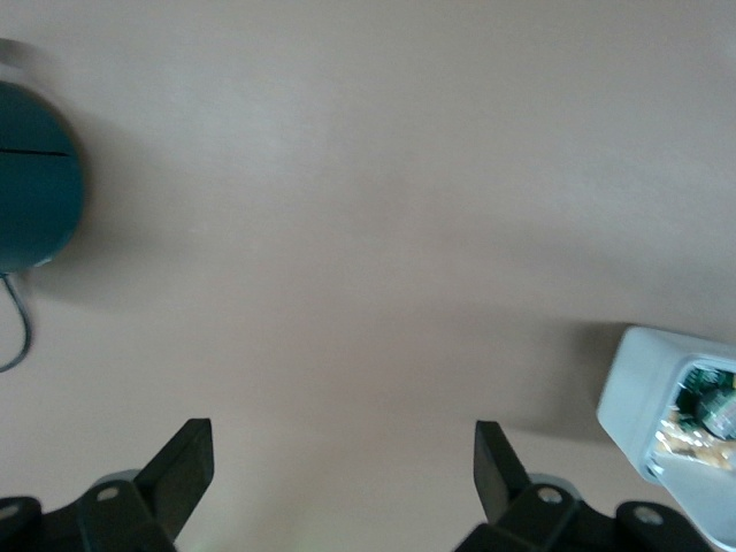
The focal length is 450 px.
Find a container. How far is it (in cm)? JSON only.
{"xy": [35, 185], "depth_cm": 47.0}
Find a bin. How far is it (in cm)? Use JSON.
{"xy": [644, 392], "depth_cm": 48.7}
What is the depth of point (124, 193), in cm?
55.5
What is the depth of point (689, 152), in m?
0.510
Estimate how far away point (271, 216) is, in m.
0.551
